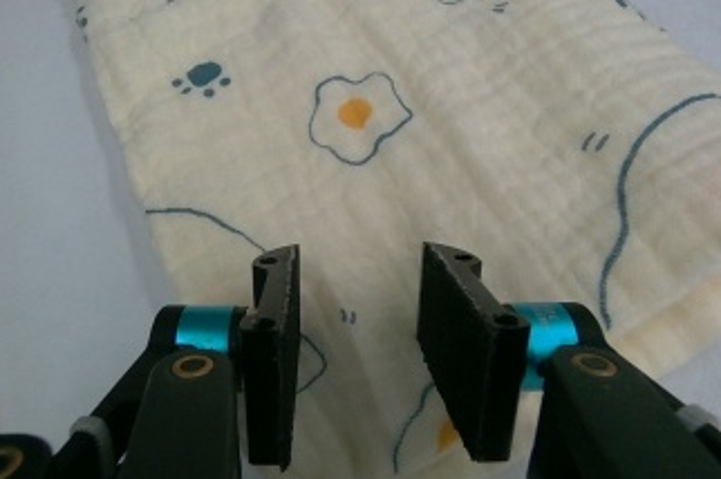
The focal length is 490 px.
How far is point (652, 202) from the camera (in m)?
0.117
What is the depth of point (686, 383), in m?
0.100
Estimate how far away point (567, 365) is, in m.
0.064
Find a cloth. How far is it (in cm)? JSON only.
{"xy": [511, 135], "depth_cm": 13.1}
